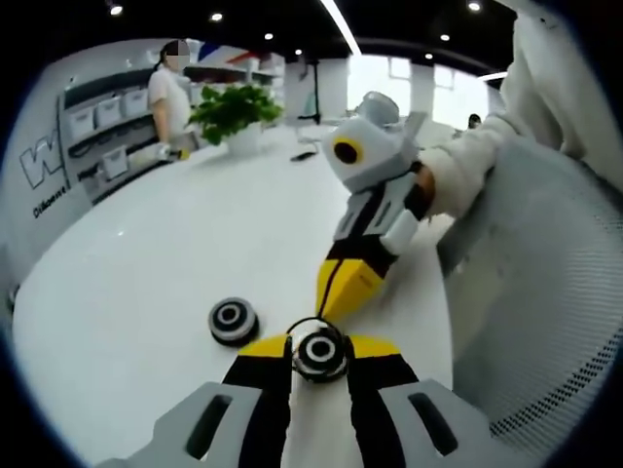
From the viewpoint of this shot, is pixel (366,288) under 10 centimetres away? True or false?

False

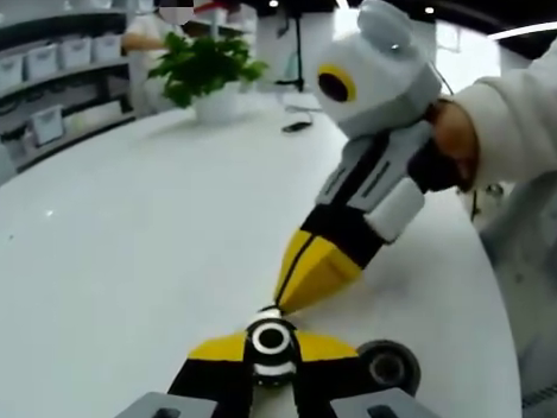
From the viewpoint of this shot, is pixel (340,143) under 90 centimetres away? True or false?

True

